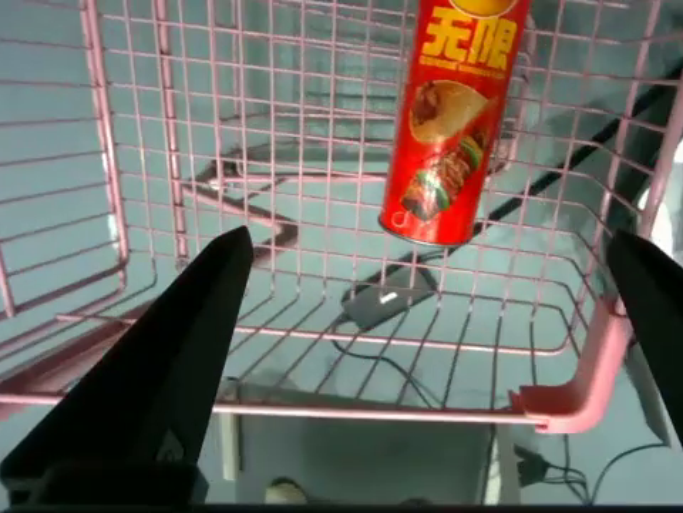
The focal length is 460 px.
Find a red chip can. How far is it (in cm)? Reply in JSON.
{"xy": [470, 29], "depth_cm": 24.8}
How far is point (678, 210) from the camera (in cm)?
69.8
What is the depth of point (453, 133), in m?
0.272
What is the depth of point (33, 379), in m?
0.325
